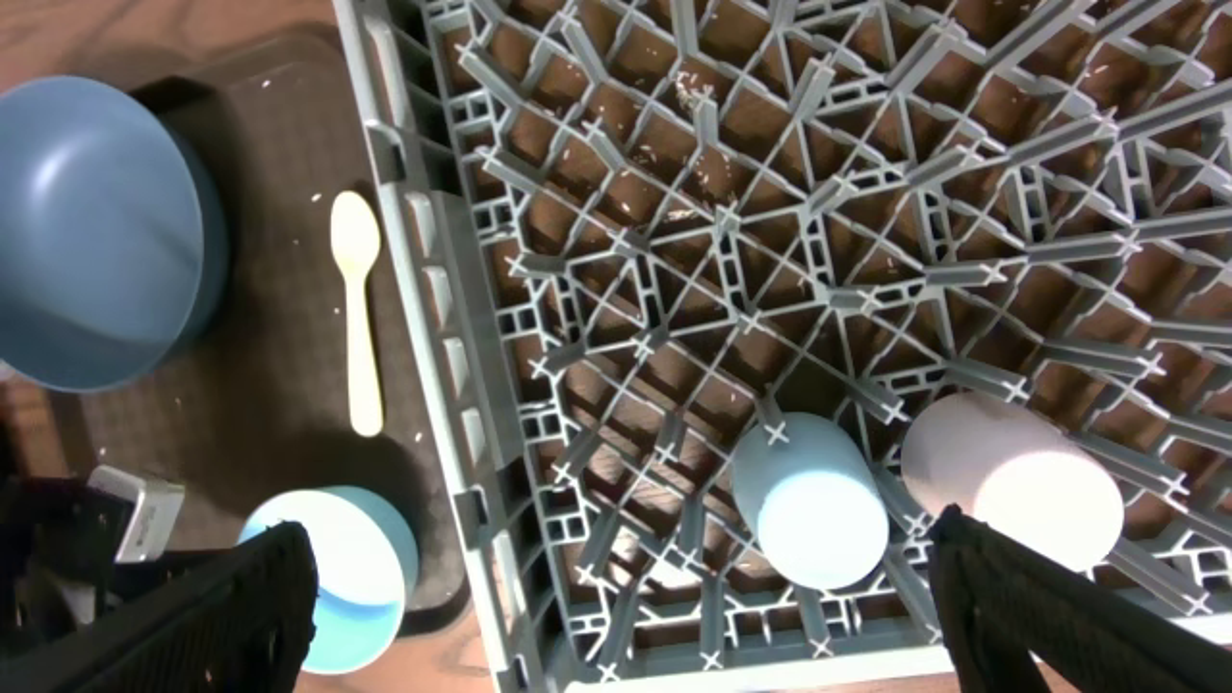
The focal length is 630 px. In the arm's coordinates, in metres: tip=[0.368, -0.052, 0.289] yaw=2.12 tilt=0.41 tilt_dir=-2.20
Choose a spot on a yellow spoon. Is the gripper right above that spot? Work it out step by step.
Yellow spoon: pixel (353, 222)
Where the gripper would land: (690, 376)
Gap right in the image ~ -0.219 m
Gap up in the image ~ 0.096 m
Image right, in the arm's axes = (cos(yaw), sin(yaw)) = (cos(2.12), sin(2.12)) = (-0.522, 0.853)
Image up, in the arm's axes = (-sin(yaw), cos(yaw)) = (-0.853, -0.522)
Move = gap right * image right + gap up * image up = -0.219 * (-0.522, 0.853) + 0.096 * (-0.853, -0.522) = (0.032, -0.237) m
Goal = tip + move = (0.368, -0.052) + (0.032, -0.237) = (0.400, -0.289) m
Length of the move = sqrt(0.032**2 + (-0.237)**2) = 0.239 m
Lined up (within 0.02 m)? 0.239 >= 0.02, so no
